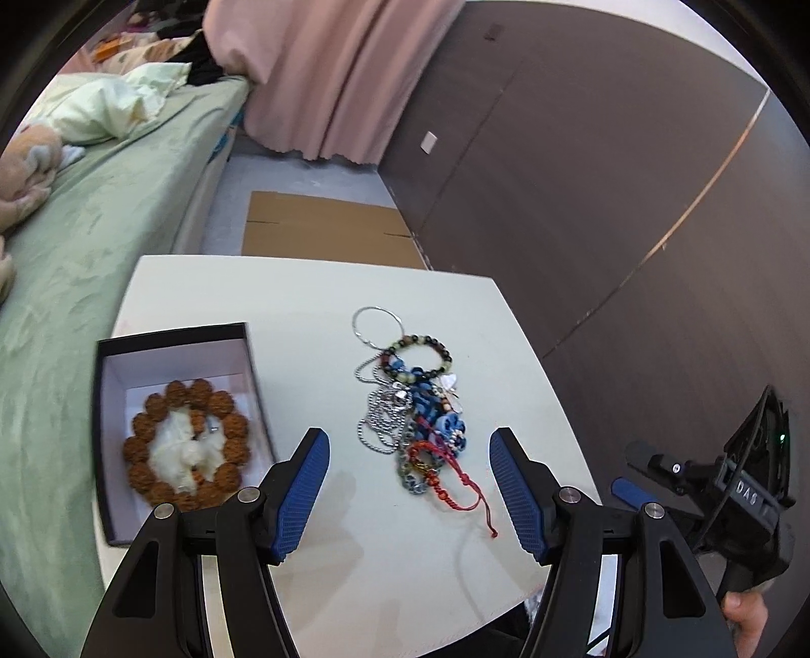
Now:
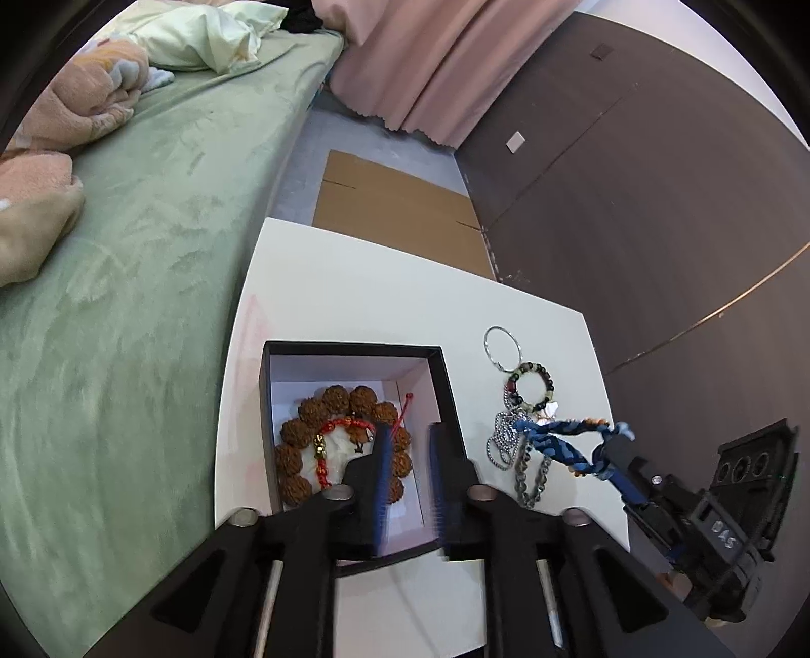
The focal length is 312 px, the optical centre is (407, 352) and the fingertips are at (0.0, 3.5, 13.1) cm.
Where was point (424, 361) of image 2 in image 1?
[242, 342]
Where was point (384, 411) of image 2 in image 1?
[217, 399]
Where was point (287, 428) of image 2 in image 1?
[135, 422]
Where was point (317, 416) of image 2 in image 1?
[156, 409]
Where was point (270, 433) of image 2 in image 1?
[98, 425]
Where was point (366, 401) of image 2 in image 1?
[201, 391]
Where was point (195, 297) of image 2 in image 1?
[86, 332]
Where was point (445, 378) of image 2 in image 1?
[249, 351]
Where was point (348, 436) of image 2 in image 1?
[185, 425]
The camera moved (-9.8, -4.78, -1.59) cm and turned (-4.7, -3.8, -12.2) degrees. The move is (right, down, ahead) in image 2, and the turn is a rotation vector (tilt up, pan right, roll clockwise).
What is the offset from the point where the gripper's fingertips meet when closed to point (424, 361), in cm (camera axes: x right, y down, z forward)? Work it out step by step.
Match in image 1: (242, 342)
Lens distortion: too large to triangulate
Depth by eye ≈ 19.6 cm
Right of the camera = (x - centre x) * depth / focal length = (424 - 407) * 19.6 / 312 = 1.1 cm
Down from the camera = (y - centre y) * depth / focal length = (361 - 352) * 19.6 / 312 = 0.6 cm
From the fingertips = (right, down, depth) - fingertips = (1.1, 0.6, 19.6) - (0.0, 3.5, 13.1) = (1.1, -2.9, 6.5) cm
If I closed now, would that point be between the fingertips? no
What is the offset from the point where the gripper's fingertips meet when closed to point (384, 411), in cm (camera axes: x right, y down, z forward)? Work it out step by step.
Match in image 1: (217, 399)
Lens distortion: too large to triangulate
Depth by eye ≈ 19.6 cm
Right of the camera = (x - centre x) * depth / focal length = (384 - 407) * 19.6 / 312 = -1.4 cm
Down from the camera = (y - centre y) * depth / focal length = (411 - 352) * 19.6 / 312 = 3.7 cm
From the fingertips = (right, down, depth) - fingertips = (-1.4, 3.7, 19.6) - (0.0, 3.5, 13.1) = (-1.4, 0.2, 6.5) cm
If I closed now, would that point be between the fingertips? no
